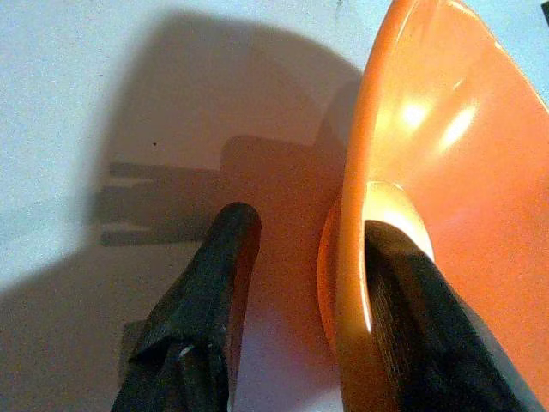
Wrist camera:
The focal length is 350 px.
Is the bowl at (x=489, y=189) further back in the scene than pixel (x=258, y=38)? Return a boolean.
true
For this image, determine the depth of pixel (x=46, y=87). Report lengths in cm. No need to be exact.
Close to 9 cm.
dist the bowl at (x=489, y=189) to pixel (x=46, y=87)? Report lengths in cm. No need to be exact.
About 18 cm, straight-line.
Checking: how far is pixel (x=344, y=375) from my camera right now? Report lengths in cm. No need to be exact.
Approximately 7 cm.
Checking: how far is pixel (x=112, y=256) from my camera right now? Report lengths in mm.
It's about 86 mm away.
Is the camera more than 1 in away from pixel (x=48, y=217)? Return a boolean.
true
